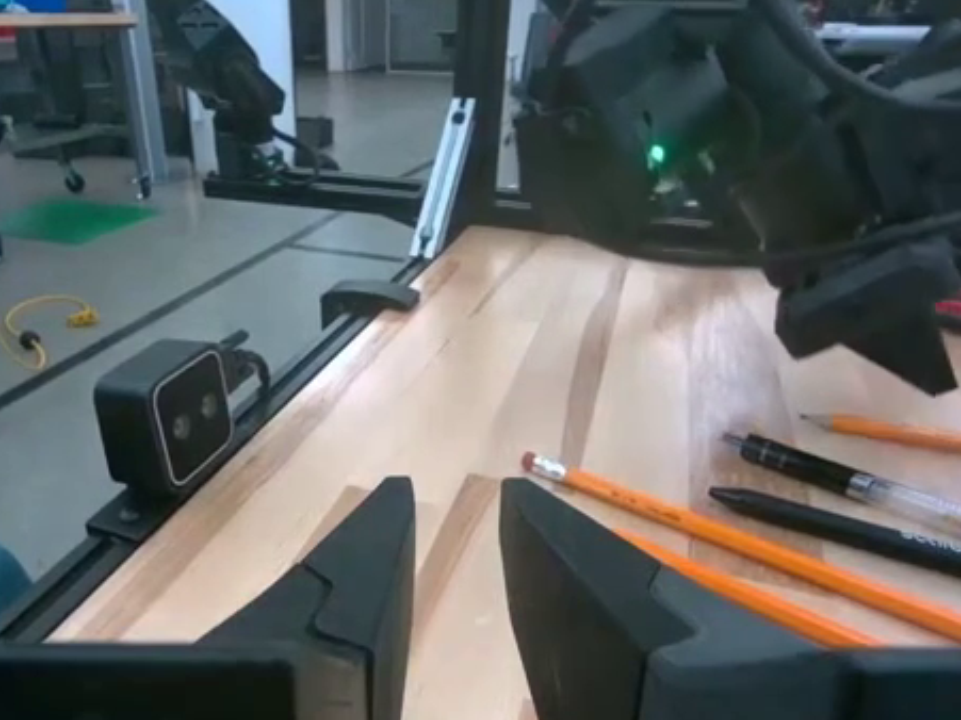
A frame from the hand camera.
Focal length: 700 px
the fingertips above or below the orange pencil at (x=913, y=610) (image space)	Above.
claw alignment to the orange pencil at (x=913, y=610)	Right 15.8cm; down 9.1cm.
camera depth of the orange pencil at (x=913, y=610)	22.2cm.
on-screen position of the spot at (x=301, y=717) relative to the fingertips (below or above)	Below.
